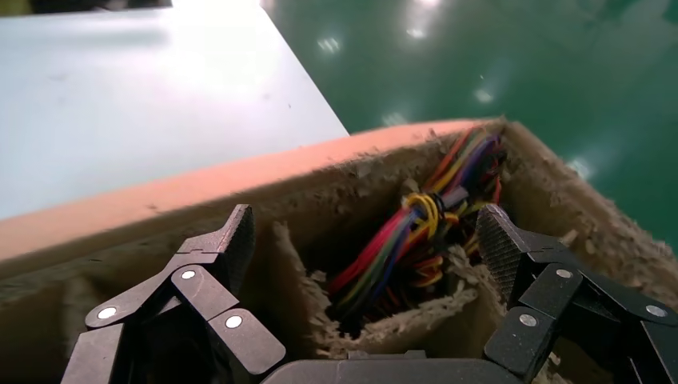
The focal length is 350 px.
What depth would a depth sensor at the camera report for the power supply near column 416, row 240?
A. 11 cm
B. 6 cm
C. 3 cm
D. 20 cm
D

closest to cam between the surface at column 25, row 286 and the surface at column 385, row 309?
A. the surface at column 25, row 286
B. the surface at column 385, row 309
A

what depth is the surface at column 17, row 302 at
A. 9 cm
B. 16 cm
B

